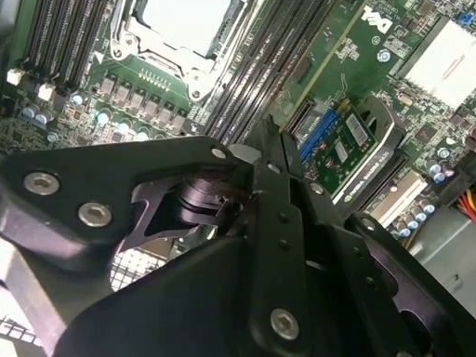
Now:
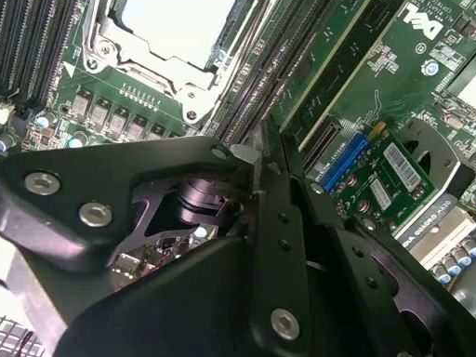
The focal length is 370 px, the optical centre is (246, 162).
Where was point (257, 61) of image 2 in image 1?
[247, 51]
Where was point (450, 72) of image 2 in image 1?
[400, 59]
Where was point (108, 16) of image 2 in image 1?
[131, 15]
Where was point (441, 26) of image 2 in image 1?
[390, 23]
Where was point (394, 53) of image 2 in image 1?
[355, 44]
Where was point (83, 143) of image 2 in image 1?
[108, 118]
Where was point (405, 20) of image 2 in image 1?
[363, 18]
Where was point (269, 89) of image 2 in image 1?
[257, 73]
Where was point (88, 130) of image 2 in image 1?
[112, 107]
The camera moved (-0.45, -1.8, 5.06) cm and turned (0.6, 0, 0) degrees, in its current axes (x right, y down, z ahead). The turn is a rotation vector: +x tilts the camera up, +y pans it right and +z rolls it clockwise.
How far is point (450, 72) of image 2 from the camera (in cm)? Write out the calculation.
Same point in image 1: (400, 59)
Lens distortion: small
Corrected for the turn = (400, 59) rotated by (-0.6, 0, 0) degrees = (400, 63)
Parallax in x = 400 - 450 = -50 px
Pixels from centre = 400 - 246 = 154 px
Depth = (focal length * move right - pixels from centre * move ahead) / parallax = (370 * (-0.45) - 154 * 5.06) / (-50) = (-166.5 - 779.24) / (-50) = -945.74 / (-50) = 18.9 cm
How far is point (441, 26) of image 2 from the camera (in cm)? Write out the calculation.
Same point in image 1: (390, 23)
Lens distortion: small
Corrected for the turn = (390, 23) rotated by (-0.6, 0, 0) degrees = (389, 27)
Parallax in x = 389 - 441 = -52 px
Pixels from centre = 389 - 246 = 143 px
Depth = (focal length * move right - pixels from centre * move ahead) / parallax = (370 * (-0.45) - 143 * 5.06) / (-52) = (-166.5 - 723.58) / (-52) = -890.08 / (-52) = 17.1 cm
